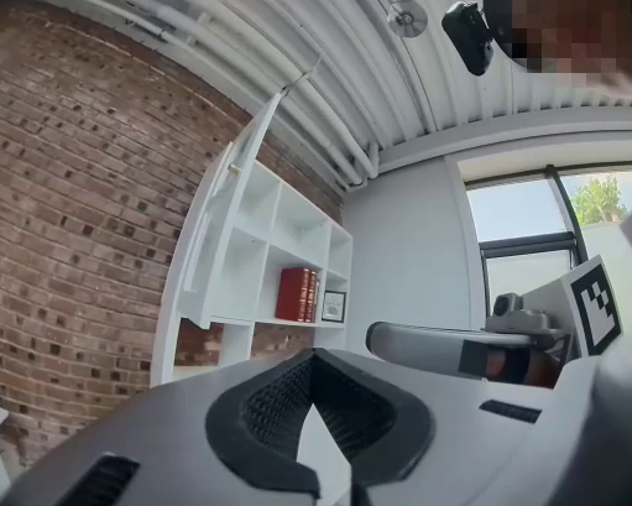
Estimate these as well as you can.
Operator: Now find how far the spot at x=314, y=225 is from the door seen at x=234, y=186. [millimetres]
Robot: 837
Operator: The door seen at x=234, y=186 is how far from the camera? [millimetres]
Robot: 357
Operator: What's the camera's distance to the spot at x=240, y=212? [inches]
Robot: 35.5
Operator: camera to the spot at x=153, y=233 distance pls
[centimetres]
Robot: 63.7
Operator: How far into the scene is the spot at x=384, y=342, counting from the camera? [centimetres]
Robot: 10.5
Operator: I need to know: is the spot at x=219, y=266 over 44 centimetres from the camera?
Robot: Nope
